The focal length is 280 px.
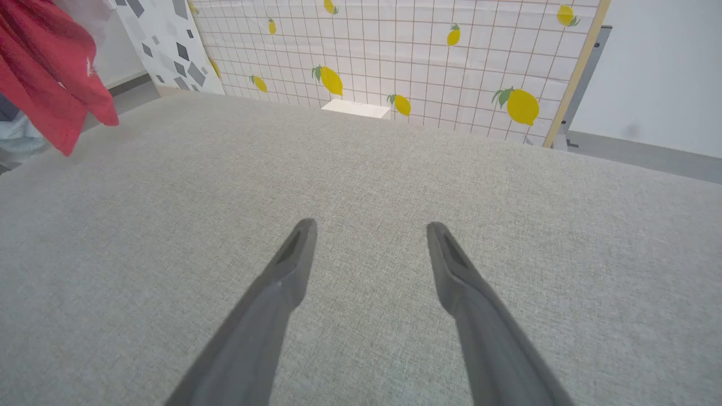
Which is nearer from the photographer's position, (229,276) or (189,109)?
(229,276)

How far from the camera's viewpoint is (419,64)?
0.774 metres

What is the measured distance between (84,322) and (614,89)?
114.3 centimetres

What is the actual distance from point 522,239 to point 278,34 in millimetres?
995

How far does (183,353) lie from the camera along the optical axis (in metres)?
0.162

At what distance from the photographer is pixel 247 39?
0.980m

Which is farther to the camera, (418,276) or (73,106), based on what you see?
(73,106)

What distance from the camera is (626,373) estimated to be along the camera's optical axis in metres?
0.137

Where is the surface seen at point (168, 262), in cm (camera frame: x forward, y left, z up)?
(20.8, 14.8, -4.7)

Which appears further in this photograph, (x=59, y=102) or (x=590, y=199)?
(x=59, y=102)

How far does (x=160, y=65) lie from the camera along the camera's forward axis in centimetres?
129.6

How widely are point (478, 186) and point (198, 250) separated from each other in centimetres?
24.3

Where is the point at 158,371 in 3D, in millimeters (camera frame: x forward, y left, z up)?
(156, 119, -99)

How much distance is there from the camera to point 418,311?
170 mm

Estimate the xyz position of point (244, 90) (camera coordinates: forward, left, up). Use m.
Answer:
(1.152, 0.494, 0.464)

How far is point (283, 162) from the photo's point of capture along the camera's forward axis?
0.295 metres

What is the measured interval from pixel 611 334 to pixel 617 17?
89.5cm

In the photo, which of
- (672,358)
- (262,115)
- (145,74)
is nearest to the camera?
(672,358)

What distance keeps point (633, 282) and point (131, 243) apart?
37.2 cm

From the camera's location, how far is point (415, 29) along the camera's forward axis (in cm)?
72.3

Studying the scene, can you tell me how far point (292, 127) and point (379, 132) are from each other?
0.115m

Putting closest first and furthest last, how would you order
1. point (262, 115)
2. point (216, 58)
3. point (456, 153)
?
1. point (456, 153)
2. point (262, 115)
3. point (216, 58)

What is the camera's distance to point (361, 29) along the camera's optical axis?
782 millimetres
